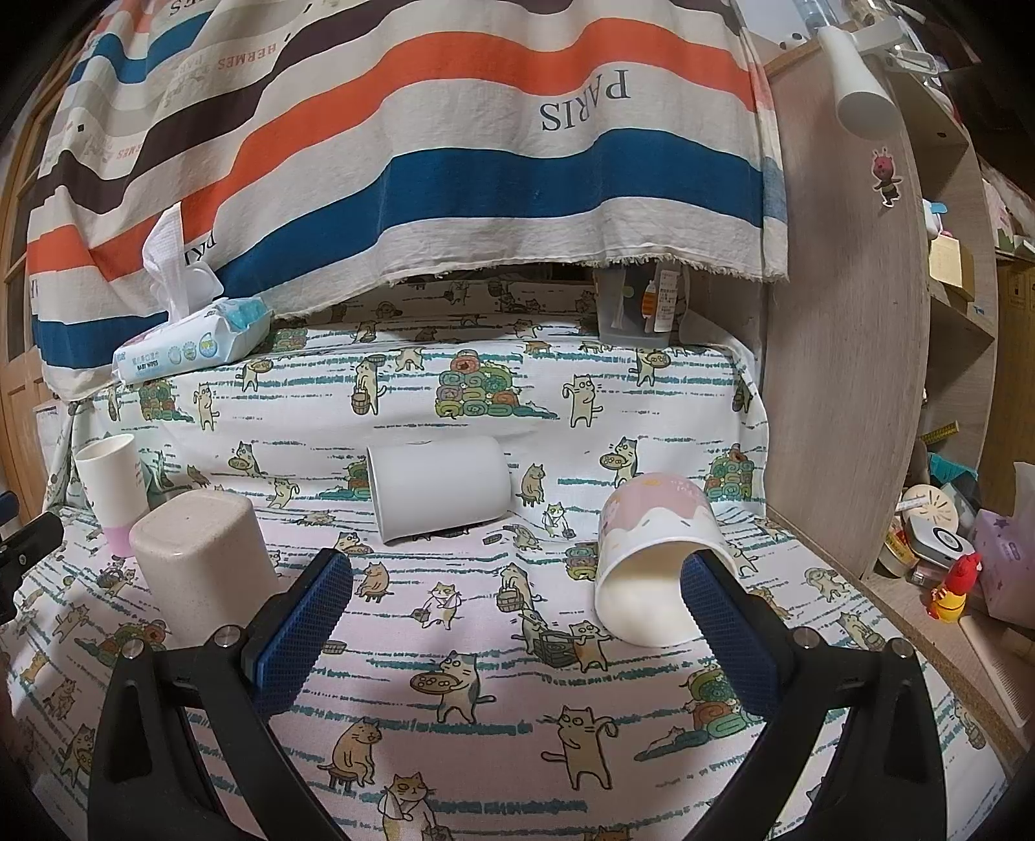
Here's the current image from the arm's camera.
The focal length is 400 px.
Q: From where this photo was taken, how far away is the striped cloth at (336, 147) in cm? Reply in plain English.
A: The striped cloth at (336, 147) appears at a camera distance of 29.1 cm.
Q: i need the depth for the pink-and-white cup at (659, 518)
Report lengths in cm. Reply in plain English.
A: The estimated depth of the pink-and-white cup at (659, 518) from the camera is 20.2 cm.
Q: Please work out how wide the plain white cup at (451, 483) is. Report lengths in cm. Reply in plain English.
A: To fit around the plain white cup at (451, 483), the fingers should spread 7.1 cm.
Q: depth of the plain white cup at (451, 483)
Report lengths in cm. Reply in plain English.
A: By my estimate, the plain white cup at (451, 483) is 30.6 cm from the camera.
